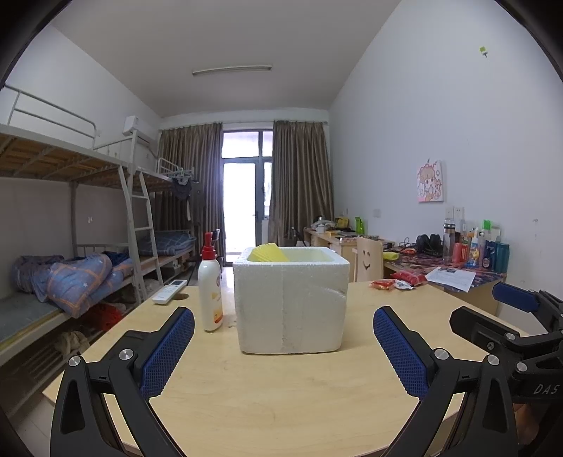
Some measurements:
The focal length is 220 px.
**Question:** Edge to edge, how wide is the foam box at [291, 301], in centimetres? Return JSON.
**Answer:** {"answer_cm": 17.5}

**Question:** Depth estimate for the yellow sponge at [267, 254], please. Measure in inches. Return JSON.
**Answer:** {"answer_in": 16.6}

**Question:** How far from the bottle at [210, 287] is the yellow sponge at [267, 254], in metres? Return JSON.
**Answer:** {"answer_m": 0.130}

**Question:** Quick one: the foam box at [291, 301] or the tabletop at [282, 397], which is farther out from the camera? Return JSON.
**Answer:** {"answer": "foam box"}

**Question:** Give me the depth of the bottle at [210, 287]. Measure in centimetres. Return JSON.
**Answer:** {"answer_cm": 39.9}

